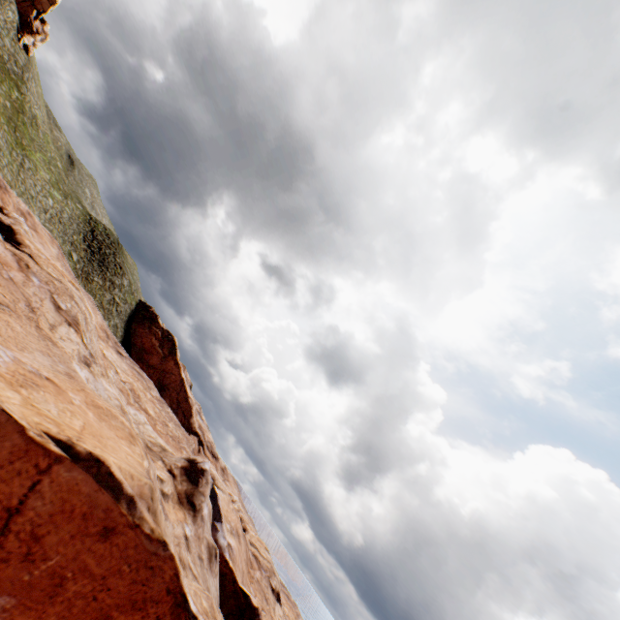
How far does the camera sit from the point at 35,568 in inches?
308

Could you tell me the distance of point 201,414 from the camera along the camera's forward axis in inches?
2842

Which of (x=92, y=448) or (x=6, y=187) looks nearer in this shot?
(x=92, y=448)

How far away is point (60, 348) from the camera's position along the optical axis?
52.3 feet

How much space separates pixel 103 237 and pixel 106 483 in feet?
176

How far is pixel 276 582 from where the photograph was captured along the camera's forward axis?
38094 millimetres

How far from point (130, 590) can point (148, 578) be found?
0.50m

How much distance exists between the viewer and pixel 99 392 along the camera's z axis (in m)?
17.7

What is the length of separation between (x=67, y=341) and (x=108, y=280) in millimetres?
34456

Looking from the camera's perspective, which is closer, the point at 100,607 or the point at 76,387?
the point at 100,607

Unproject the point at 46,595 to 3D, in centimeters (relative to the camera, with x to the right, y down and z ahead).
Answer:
(-677, 735, 798)

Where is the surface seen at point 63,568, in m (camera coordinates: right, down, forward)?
(-6.45, 6.75, 8.11)

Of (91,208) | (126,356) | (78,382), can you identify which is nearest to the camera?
(78,382)

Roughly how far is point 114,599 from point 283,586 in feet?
210

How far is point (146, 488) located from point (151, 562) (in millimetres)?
2042

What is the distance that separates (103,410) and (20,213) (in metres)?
29.6

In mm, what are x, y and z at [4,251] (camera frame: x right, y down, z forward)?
(-15898, -3049, 16125)

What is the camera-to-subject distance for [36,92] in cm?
5122

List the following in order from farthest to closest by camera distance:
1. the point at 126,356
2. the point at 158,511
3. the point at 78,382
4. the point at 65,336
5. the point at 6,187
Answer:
the point at 126,356
the point at 6,187
the point at 65,336
the point at 78,382
the point at 158,511

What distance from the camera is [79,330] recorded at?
19328 millimetres

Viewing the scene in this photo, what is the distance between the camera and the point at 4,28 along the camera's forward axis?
44750mm

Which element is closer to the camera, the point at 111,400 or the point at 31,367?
the point at 31,367

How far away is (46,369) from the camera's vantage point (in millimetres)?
12188
